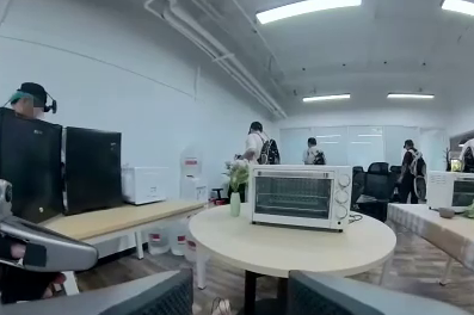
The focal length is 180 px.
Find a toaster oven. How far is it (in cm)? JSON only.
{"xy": [299, 197], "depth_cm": 78.3}
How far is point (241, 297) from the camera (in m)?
1.421
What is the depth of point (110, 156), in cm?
109.0
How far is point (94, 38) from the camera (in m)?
1.373
